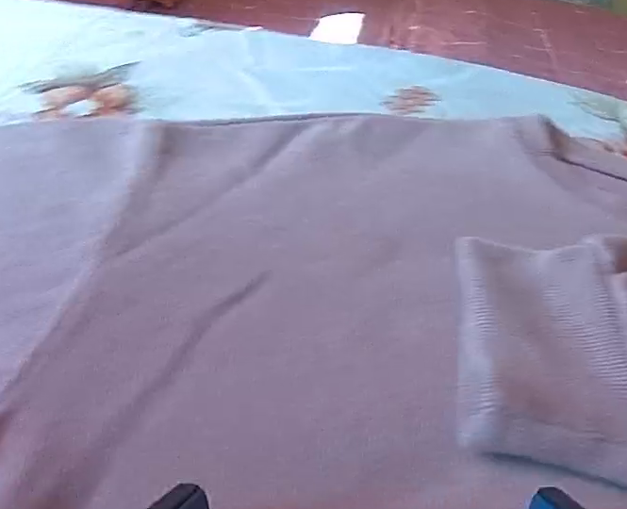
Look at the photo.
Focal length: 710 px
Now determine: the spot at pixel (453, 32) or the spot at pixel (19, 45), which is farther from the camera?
Probably the spot at pixel (453, 32).

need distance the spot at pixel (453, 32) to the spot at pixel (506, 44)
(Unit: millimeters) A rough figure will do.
~110 mm

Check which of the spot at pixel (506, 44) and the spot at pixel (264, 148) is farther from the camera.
The spot at pixel (506, 44) is farther.

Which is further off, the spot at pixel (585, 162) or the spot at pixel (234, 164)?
Farther: the spot at pixel (585, 162)

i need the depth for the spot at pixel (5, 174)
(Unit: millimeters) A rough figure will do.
About 274 mm from the camera.

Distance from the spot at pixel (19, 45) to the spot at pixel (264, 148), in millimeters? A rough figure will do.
Around 199 mm.

